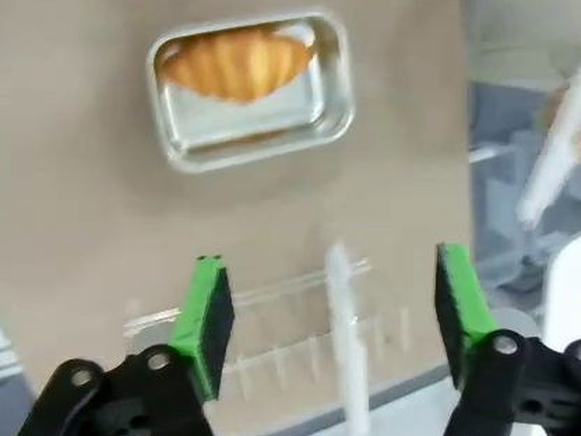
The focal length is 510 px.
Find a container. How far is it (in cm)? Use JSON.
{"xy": [208, 133], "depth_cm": 49.4}
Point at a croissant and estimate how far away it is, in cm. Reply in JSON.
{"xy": [239, 64], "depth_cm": 45.8}
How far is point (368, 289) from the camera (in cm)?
61.4
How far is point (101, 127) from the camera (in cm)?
44.9
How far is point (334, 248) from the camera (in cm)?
57.8
